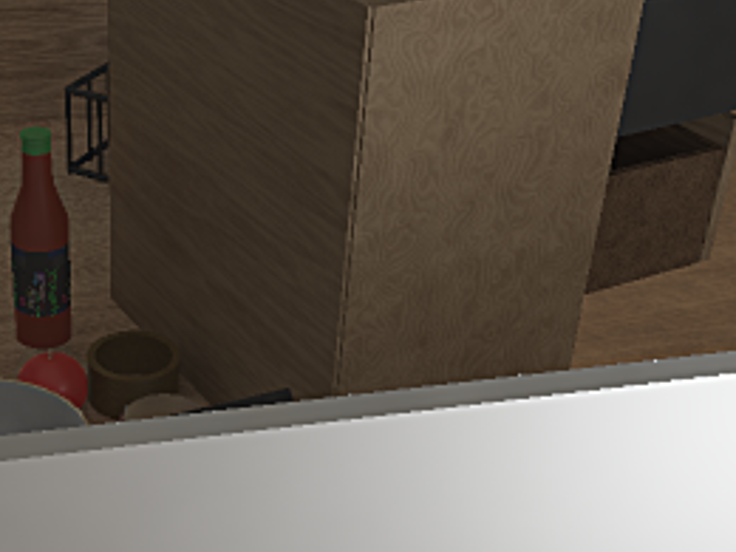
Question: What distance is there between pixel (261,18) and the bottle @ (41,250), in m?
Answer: 0.388 m

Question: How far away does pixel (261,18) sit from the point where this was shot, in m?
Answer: 1.139 m

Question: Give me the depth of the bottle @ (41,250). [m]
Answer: 1.386 m

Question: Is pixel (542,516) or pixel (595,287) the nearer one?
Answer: pixel (542,516)

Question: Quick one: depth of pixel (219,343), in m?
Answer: 1.334 m

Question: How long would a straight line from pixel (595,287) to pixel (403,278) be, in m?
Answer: 0.238 m

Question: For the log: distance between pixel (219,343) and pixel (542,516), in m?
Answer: 0.620 m

